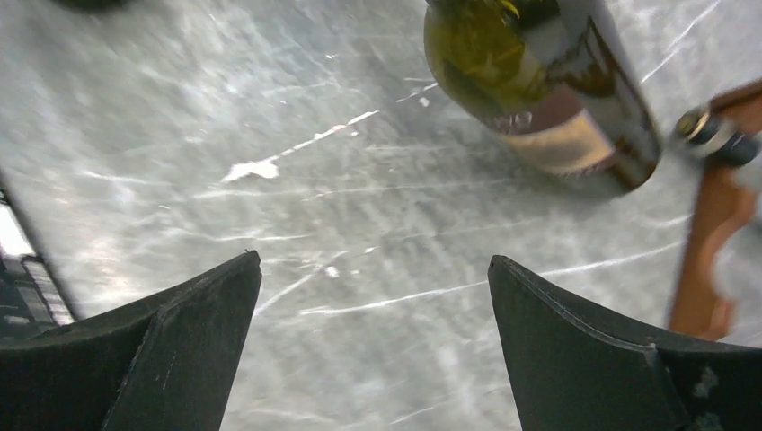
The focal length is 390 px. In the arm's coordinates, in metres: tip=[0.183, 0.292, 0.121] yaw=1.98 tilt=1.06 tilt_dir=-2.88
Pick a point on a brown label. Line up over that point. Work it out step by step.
Brown label: pixel (553, 134)
Where the gripper would land: (336, 270)
Error right in the picture: about 0.092 m
Error up in the picture: about 0.064 m
Picture right, in the arm's axes = (cos(yaw), sin(yaw)) = (cos(1.98), sin(1.98)) = (-0.398, 0.917)
Picture up, in the arm's axes = (-sin(yaw), cos(yaw)) = (-0.917, -0.398)
Move = error right * picture right + error up * picture up = 0.092 * (-0.398, 0.917) + 0.064 * (-0.917, -0.398) = (-0.095, 0.059) m
Target = tip + move = (0.183, 0.292) + (-0.095, 0.059) = (0.088, 0.351) m
Length of the move = sqrt((-0.095)^2 + 0.059^2) = 0.112 m
Lined up to begin with (within 0.02 m)? 0.112 >= 0.02, so no
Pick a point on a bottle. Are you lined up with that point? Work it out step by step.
Bottle: pixel (527, 60)
Where the gripper would land: (336, 270)
Error right in the picture: about 0.060 m
Error up in the picture: about 0.082 m
Picture right, in the arm's axes = (cos(yaw), sin(yaw)) = (cos(1.98), sin(1.98)) = (-0.398, 0.917)
Picture up, in the arm's axes = (-sin(yaw), cos(yaw)) = (-0.917, -0.398)
Move = error right * picture right + error up * picture up = 0.060 * (-0.398, 0.917) + 0.082 * (-0.917, -0.398) = (-0.099, 0.022) m
Target = tip + move = (0.183, 0.292) + (-0.099, 0.022) = (0.084, 0.314) m
Length of the move = sqrt((-0.099)^2 + 0.022^2) = 0.101 m
Lined up (within 0.02 m)? 0.101 >= 0.02, so no
